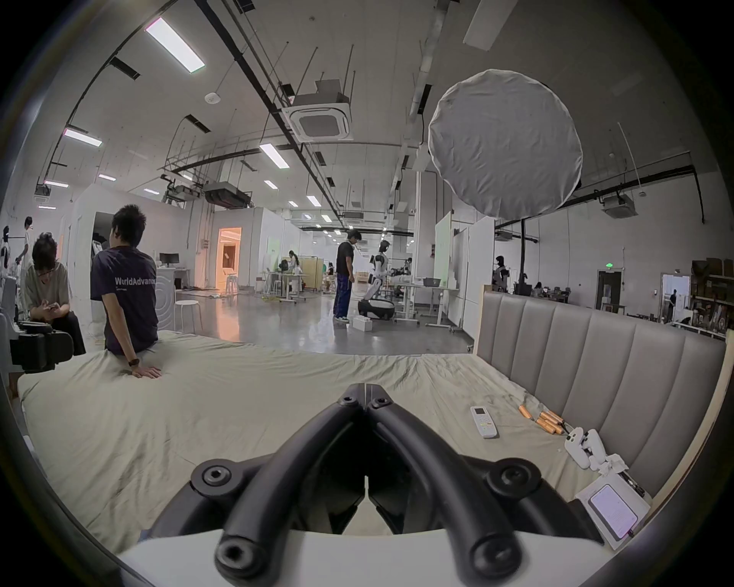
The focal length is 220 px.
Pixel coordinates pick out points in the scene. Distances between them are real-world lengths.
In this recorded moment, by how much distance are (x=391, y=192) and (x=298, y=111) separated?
508.2 centimetres

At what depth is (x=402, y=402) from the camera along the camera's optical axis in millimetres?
636

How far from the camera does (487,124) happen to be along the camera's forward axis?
735 mm

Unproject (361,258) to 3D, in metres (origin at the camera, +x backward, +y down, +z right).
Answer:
(-7.101, -1.163, -0.184)

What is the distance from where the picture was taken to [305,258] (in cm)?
694.6

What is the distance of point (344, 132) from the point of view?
298.7 centimetres

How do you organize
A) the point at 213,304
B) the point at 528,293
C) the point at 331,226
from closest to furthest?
the point at 528,293 < the point at 213,304 < the point at 331,226

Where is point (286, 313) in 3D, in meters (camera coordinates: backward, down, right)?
(-4.273, 0.402, -1.679)

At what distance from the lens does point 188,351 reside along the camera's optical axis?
0.797 meters

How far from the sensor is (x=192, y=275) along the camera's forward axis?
579.0 cm

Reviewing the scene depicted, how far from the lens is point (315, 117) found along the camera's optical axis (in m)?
2.536

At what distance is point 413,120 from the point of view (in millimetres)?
3565

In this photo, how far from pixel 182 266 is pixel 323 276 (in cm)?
518.3

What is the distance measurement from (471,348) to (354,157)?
6573 millimetres

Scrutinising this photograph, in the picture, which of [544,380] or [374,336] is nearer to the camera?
[544,380]

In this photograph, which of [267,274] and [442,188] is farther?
[267,274]

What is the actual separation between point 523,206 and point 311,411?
4.427ft

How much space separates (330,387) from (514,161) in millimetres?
1319

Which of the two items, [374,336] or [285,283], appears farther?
[285,283]

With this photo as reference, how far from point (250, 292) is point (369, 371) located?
6808 mm

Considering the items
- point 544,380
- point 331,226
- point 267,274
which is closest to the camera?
point 544,380

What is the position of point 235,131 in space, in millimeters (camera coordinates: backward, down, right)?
(-4027, -4374, -3545)

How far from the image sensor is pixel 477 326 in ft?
3.498
